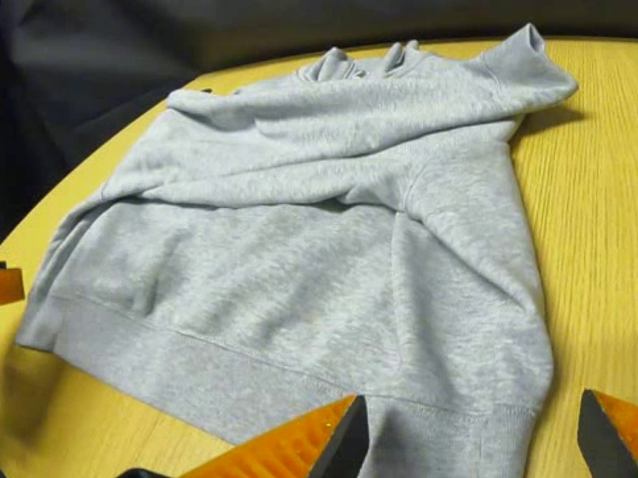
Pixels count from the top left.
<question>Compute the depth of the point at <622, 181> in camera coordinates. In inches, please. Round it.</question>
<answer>9 inches</answer>
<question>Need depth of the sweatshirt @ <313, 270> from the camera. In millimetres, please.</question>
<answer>253 millimetres</answer>
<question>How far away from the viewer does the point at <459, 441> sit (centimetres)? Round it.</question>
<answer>14 centimetres</answer>
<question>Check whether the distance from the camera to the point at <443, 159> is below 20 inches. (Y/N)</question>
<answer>Y</answer>
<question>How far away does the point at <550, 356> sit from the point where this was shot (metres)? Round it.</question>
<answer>0.15 metres</answer>
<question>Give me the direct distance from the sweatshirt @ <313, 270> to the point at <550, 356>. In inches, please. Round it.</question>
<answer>6 inches</answer>
